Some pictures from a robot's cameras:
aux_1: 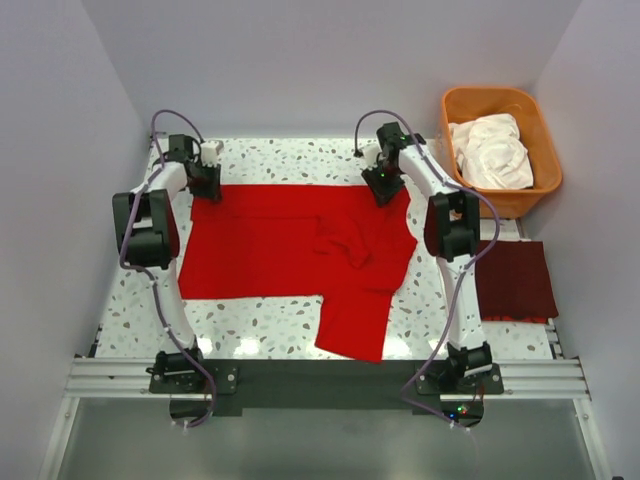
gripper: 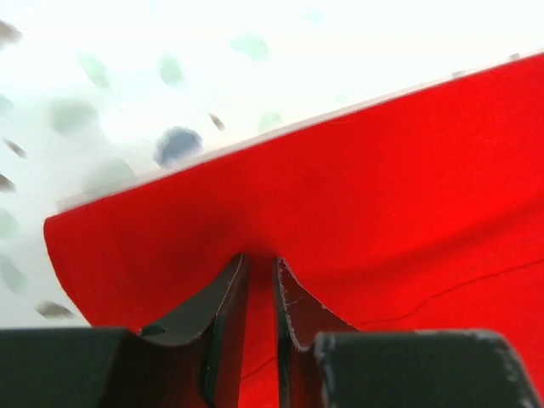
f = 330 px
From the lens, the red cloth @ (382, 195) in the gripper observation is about 15.0 cm away.
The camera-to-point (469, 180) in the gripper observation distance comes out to 15.5 cm.
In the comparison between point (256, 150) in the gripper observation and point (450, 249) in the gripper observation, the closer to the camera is point (256, 150) in the gripper observation.
